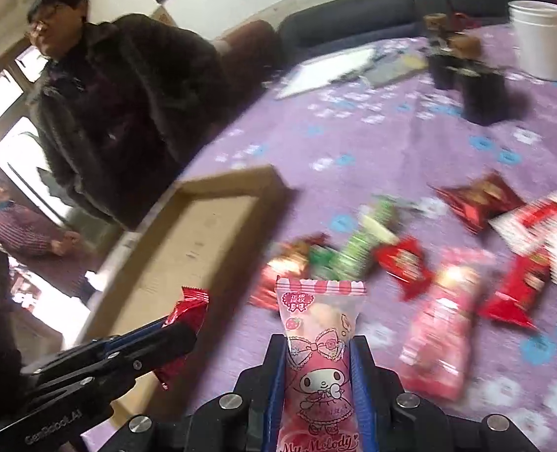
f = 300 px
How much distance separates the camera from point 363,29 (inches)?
I'd estimate 47.6 inches.
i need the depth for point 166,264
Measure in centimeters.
About 36.9 centimeters from the camera.
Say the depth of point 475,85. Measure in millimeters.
It's roughly 226 millimeters from the lens.
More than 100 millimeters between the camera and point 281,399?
no
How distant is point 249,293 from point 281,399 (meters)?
Roughly 0.179 meters in a straight line.
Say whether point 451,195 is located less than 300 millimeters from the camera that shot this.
yes
